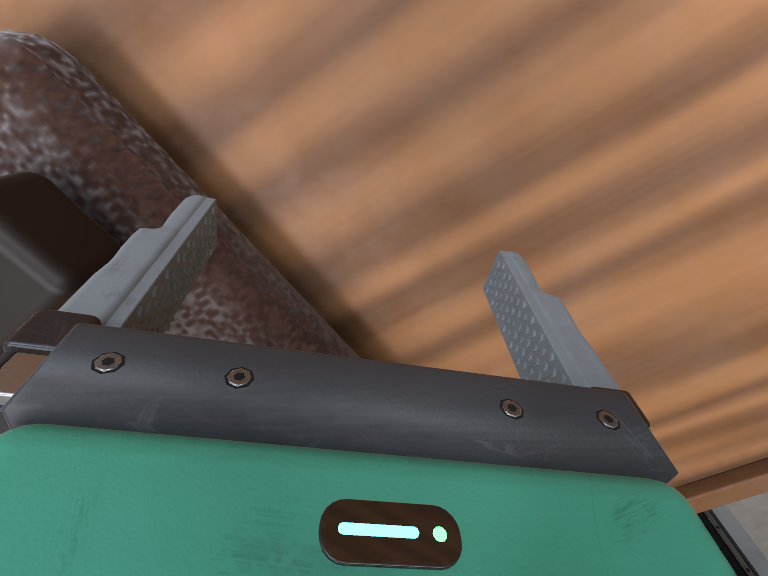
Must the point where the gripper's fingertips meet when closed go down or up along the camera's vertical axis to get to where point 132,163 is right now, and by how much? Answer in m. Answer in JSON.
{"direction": "up", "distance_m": 0.038}

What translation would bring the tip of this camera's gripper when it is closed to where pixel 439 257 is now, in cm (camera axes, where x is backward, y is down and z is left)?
(-6.6, -0.1, -4.1)

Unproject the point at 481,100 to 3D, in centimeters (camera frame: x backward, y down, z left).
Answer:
(-19.2, -8.9, -4.6)

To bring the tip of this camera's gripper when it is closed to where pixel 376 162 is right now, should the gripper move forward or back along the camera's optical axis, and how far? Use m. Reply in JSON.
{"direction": "forward", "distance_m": 0.044}

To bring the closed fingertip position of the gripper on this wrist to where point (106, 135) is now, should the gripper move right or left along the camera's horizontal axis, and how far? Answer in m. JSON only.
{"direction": "left", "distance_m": 0.108}

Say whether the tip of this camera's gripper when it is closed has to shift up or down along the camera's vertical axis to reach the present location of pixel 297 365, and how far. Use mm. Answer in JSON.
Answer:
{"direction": "down", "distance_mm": 31}

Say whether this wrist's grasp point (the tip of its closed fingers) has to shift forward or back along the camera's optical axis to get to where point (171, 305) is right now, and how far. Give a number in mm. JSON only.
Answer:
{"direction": "back", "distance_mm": 45}

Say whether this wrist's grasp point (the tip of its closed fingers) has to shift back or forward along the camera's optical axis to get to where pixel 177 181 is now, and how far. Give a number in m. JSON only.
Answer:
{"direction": "forward", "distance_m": 0.025}

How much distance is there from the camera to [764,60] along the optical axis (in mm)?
181

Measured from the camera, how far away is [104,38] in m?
0.187

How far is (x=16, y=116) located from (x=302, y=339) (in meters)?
0.149

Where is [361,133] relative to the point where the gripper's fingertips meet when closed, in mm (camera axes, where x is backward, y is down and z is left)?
(-37, -60, 2)

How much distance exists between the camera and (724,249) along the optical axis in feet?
0.725

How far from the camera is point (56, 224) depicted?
0.502 ft

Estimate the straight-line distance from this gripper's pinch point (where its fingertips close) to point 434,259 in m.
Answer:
0.077

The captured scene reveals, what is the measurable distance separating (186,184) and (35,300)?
0.254 feet

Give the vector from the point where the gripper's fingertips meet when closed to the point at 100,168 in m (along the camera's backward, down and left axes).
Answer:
(-0.007, -0.034, 0.110)

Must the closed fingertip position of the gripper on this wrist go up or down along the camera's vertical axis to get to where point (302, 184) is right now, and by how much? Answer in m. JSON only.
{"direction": "up", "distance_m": 0.038}

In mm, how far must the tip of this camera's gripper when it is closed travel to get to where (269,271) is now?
70

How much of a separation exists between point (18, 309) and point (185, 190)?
0.079m
